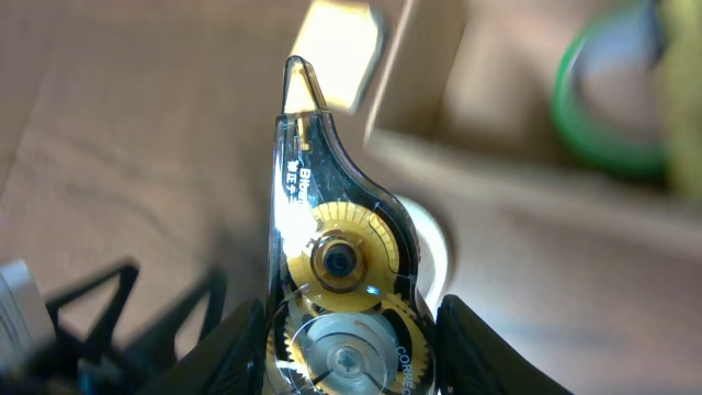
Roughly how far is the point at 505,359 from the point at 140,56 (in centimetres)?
54.2

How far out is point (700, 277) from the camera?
0.666 ft

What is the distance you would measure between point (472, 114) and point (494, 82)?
0.03 metres

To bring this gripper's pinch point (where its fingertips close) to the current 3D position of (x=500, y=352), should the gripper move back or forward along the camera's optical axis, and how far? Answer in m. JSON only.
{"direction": "back", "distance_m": 0.031}

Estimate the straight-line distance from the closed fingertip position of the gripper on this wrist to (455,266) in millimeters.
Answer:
183

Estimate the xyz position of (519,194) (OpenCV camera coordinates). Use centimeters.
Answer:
(12.0, -0.1, 24.8)

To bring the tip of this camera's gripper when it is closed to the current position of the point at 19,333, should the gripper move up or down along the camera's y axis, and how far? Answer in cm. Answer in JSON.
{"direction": "down", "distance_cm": 3.1}

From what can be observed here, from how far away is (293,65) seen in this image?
0.289ft

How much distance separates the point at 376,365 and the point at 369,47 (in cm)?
27.4

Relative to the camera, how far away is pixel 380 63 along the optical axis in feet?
1.02

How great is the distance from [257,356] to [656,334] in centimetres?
24.9

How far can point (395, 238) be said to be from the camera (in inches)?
3.25

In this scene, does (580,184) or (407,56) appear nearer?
(407,56)

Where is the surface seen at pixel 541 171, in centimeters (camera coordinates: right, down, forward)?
(13.3, -1.7, 24.4)

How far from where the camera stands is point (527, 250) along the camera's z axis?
241mm

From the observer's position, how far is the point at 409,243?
3.25 inches

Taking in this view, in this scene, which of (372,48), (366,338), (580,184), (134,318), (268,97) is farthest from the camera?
(134,318)

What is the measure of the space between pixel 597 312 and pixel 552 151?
0.11 metres

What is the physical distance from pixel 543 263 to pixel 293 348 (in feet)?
0.69

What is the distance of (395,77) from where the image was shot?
202 mm

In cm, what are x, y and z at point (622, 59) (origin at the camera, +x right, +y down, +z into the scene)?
(18.1, -9.0, 23.2)

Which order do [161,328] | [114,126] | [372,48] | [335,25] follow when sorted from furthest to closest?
[114,126]
[335,25]
[372,48]
[161,328]

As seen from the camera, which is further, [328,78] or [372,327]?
[328,78]

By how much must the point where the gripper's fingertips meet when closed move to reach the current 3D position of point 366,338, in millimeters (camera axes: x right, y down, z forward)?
(5, -3, -15)

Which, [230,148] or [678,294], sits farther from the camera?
[230,148]

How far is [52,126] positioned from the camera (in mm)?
532

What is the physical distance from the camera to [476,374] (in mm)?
61
